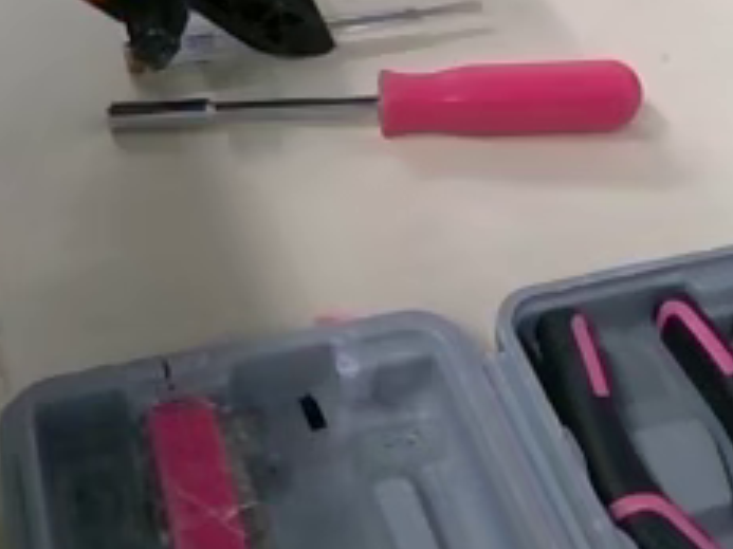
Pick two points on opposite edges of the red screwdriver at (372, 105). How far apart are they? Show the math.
Actual size ~ 16.9 cm
Edge pixels: (109, 117), (641, 93)
Size in pixels = sqrt((641 - 109)**2 + (117 - 93)**2) = 533 px
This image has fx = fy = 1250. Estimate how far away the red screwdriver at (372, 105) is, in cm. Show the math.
Depth = focal length * actual size / size in pixels = 1250 * 16.9 / 533 = 39.6 cm
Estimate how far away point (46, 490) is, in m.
0.28
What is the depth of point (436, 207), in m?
0.38
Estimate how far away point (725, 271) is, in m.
0.34
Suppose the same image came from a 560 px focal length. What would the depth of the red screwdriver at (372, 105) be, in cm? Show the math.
Depth = focal length * actual size / size in pixels = 560 * 16.9 / 533 = 17.8 cm
